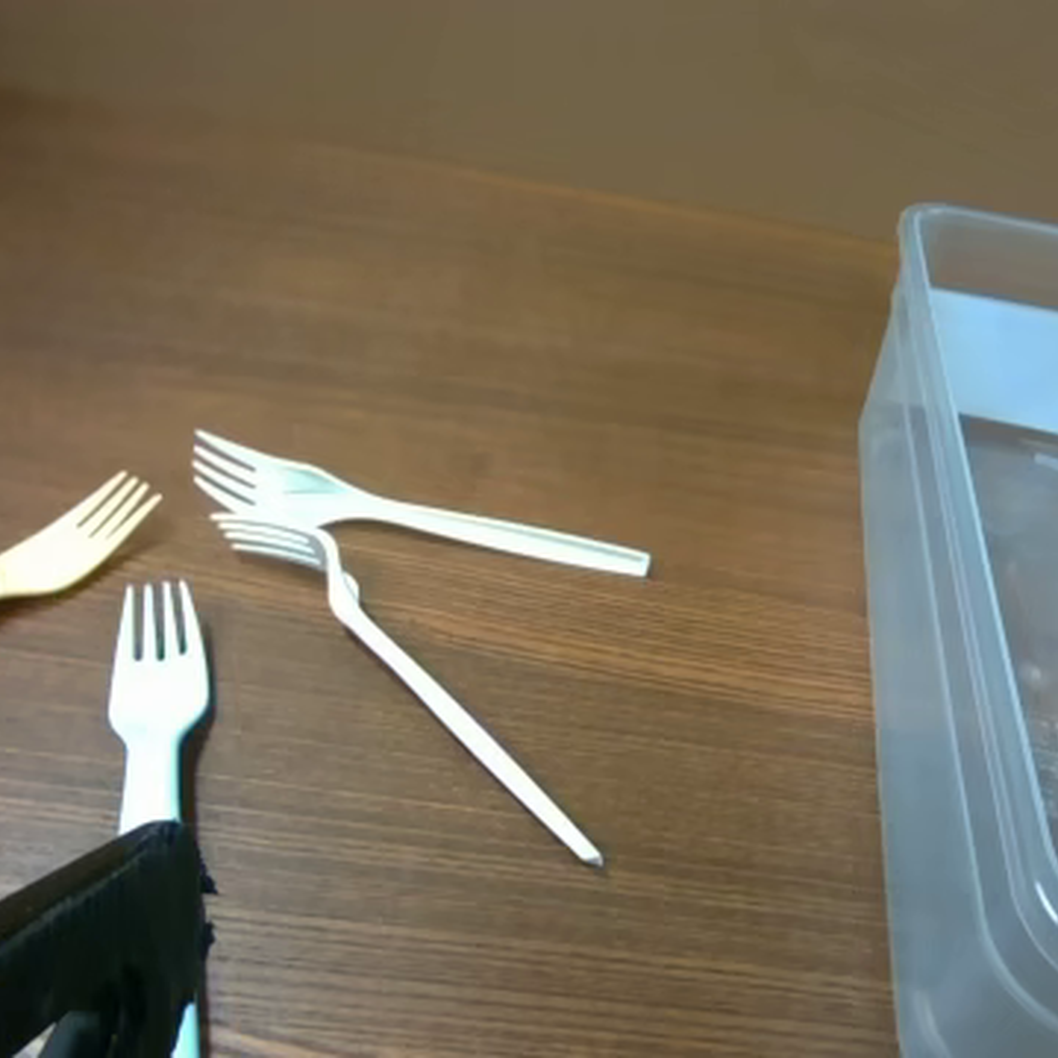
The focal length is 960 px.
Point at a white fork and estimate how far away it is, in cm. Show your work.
Location: (157, 680)
Edge pixels: (109, 710), (206, 704)
Apparent size = √((206 − 109)² + (710 − 704)²) = 97 px
True size ≈ 2.6 cm
Distance = focal length × true size ÷ apparent size = 960 × 2.6 ÷ 97 = 25.7 cm
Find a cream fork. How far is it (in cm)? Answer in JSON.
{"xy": [72, 545], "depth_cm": 30.8}
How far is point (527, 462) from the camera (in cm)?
37.9
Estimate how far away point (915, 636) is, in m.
0.27
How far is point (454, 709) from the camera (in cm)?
28.2
